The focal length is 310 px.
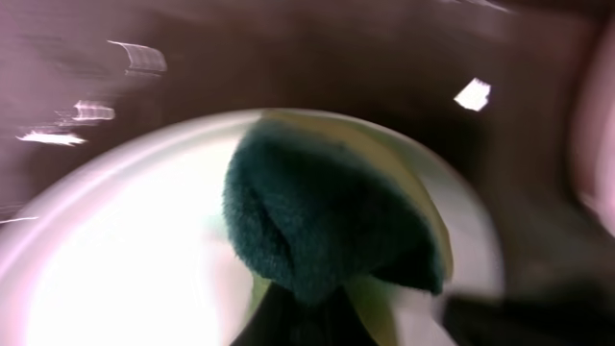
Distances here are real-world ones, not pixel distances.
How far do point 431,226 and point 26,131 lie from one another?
5.83 inches

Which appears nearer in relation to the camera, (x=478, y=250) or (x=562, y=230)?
(x=478, y=250)

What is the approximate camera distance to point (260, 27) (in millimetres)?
99

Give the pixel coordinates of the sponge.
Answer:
(327,221)

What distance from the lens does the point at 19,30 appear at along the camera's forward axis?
0.081 m

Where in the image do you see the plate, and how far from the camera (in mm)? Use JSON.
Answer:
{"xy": [126, 269], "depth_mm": 107}

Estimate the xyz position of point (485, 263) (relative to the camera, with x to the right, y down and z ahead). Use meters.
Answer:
(0.092, 0.046, 0.160)

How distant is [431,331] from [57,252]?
0.168 meters

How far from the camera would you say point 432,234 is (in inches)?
5.49

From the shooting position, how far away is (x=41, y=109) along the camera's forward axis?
3.43 inches

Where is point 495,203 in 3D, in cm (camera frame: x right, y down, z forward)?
(9.2, 1.4, 15.3)

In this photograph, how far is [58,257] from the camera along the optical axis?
0.098m

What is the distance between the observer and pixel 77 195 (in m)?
0.094

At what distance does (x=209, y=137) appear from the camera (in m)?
0.101

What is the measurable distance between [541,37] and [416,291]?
12.8 centimetres

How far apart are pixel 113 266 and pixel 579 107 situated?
0.216m

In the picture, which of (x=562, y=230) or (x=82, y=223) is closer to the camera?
(x=82, y=223)

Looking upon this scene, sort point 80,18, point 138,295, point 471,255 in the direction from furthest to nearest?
1. point 471,255
2. point 138,295
3. point 80,18

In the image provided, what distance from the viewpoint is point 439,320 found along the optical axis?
15.5 centimetres
